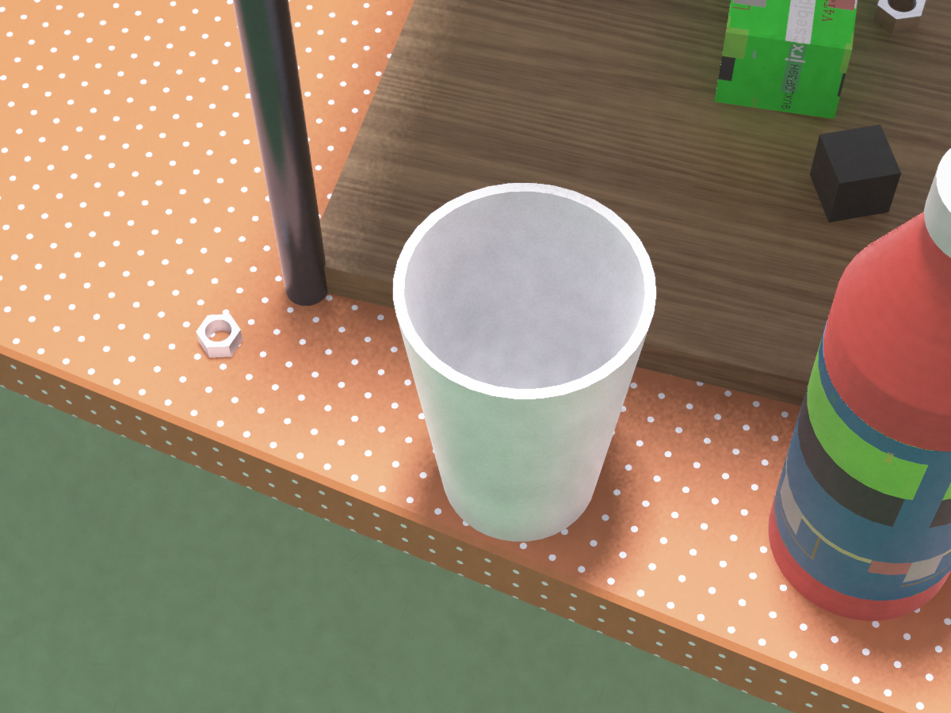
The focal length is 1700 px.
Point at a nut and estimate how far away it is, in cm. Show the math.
Position in the image: (218, 325)
Opposite edges: (197, 337), (241, 334)
Apparent span = √((241 - 197)² + (337 - 334)²) = 44 px
True span ≈ 1.4 cm
Depth = focal length × true span / apparent span = 1700 × 1.4 / 44 = 54.1 cm
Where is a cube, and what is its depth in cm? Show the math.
Position in the image: (854, 173)
Opposite edges: (848, 130), (862, 216)
Apparent span = √((862 - 848)² + (216 - 130)²) = 87 px
True span ≈ 3.0 cm
Depth = focal length × true span / apparent span = 1700 × 3.0 / 87 = 58.6 cm
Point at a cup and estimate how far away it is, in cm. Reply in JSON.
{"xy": [522, 326], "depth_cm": 52.1}
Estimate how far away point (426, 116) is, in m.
0.605
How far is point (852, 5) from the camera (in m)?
0.581
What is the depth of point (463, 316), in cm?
50.7
